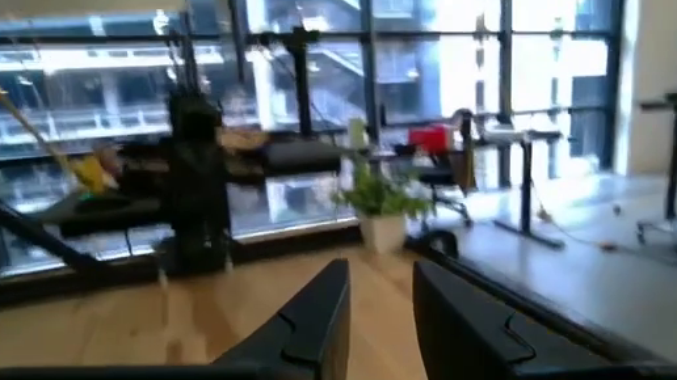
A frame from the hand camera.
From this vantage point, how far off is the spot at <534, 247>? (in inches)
The depth is 126.3 inches.
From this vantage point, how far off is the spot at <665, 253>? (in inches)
The depth is 114.6 inches.
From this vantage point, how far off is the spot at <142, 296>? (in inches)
The depth is 25.6 inches.
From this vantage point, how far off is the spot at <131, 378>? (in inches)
The depth is 1.4 inches.
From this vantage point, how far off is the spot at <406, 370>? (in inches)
The depth is 16.9 inches.
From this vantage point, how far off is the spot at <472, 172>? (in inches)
The depth is 127.3 inches.
